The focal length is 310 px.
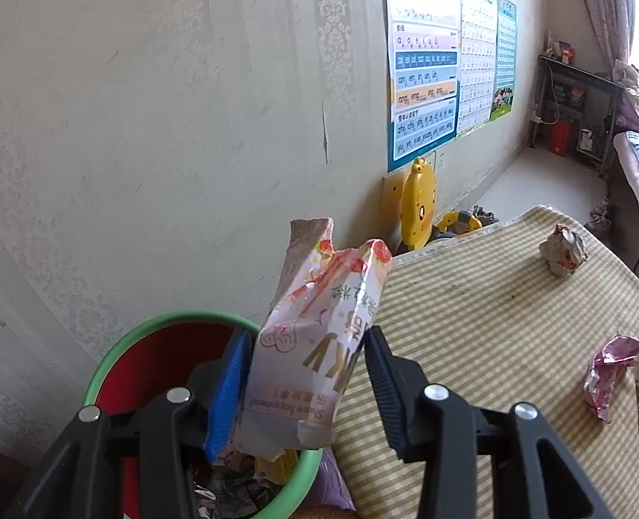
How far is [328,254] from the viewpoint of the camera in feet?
0.442

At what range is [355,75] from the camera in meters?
0.498

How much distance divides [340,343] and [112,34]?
0.376 metres

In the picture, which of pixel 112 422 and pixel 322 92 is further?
pixel 322 92

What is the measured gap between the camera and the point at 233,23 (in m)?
0.309

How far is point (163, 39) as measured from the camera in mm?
263

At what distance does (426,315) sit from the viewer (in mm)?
331

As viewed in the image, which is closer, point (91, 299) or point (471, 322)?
point (471, 322)

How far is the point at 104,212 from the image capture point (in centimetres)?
31.7

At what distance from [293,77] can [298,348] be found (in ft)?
1.446

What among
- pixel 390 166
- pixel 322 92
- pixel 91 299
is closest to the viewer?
pixel 91 299

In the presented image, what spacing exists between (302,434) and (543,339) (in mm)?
331

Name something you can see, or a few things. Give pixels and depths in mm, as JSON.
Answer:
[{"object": "green-rimmed red bin", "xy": [149, 338], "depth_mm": 301}]

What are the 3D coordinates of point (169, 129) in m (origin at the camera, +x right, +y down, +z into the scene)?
(-0.184, -0.161, 0.331)

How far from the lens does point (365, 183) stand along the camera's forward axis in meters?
0.669

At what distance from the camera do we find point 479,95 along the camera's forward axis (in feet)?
3.015

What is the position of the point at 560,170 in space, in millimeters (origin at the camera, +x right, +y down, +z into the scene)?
(1626, -591, 1580)

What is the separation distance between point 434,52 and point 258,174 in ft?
1.881
